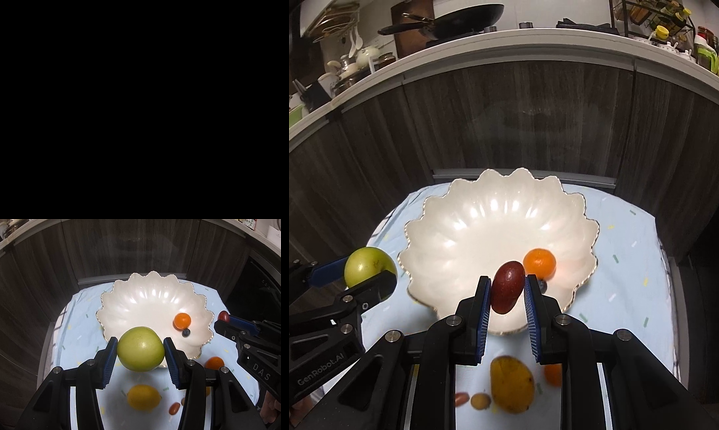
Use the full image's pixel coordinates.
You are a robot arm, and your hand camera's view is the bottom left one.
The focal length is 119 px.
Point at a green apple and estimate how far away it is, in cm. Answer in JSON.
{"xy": [141, 348], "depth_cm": 9.6}
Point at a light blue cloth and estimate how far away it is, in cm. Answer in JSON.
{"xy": [80, 333], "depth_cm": 28.6}
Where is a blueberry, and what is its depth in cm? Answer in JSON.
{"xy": [186, 333], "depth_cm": 28.0}
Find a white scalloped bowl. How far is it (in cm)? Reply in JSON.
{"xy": [142, 304], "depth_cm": 35.9}
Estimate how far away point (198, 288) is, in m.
0.423
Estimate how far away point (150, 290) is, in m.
0.369
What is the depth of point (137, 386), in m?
0.181
